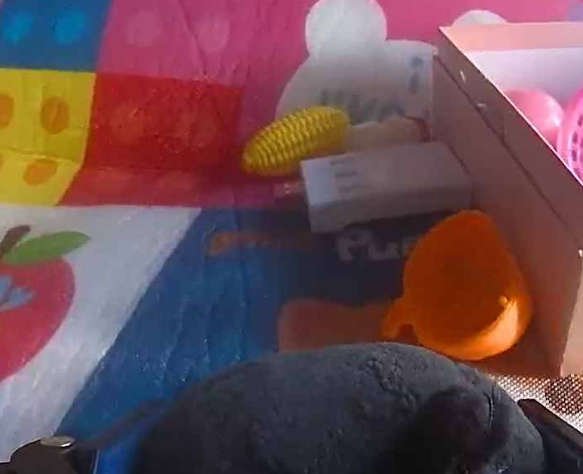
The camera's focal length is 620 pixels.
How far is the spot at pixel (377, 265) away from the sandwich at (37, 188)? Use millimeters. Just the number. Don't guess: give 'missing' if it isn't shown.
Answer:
missing
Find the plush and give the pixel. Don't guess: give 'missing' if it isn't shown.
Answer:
(338, 456)
